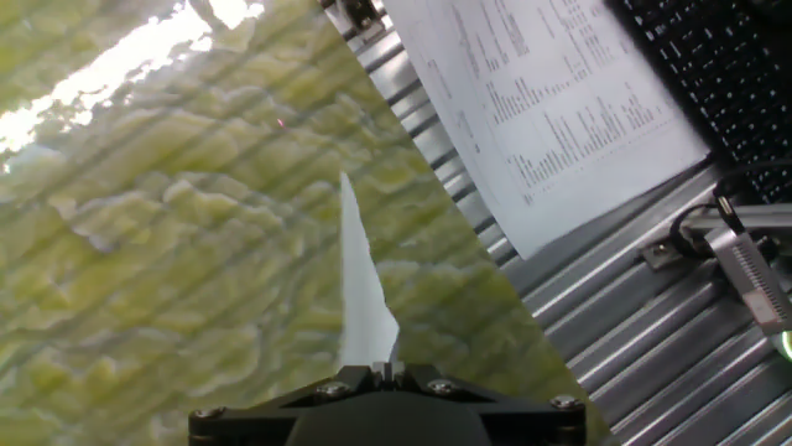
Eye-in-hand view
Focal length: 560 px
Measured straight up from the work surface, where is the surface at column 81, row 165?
~0.0cm
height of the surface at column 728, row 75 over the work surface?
~1.7cm
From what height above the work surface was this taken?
~56.6cm
